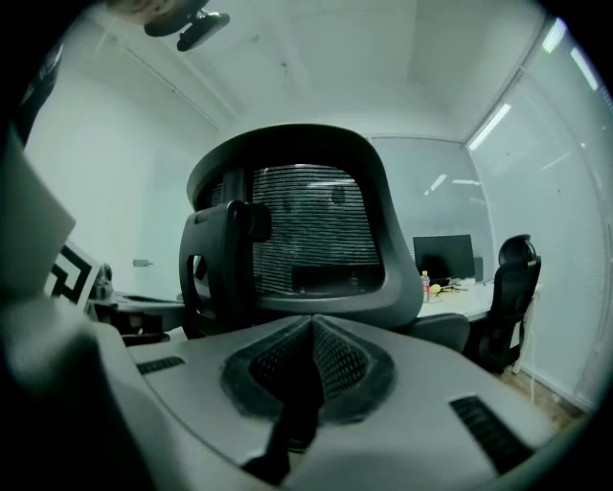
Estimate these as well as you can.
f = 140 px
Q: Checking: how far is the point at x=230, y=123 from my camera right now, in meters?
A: The point at x=230, y=123 appears at a camera distance of 1.96m.
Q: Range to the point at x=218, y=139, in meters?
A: The distance between the lens and the point at x=218, y=139 is 1.97m.
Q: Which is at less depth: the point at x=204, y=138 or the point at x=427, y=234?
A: In the comparison between the point at x=204, y=138 and the point at x=427, y=234, the closer to the camera is the point at x=427, y=234.
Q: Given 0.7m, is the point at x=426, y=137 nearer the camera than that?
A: No
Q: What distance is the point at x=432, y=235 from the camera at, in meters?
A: The range from the camera to the point at x=432, y=235 is 1.13m.
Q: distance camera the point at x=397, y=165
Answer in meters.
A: The point at x=397, y=165 has a depth from the camera of 1.27m.
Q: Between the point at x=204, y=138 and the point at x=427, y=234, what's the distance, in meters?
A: The 3D distance between the point at x=204, y=138 and the point at x=427, y=234 comes to 3.36m.
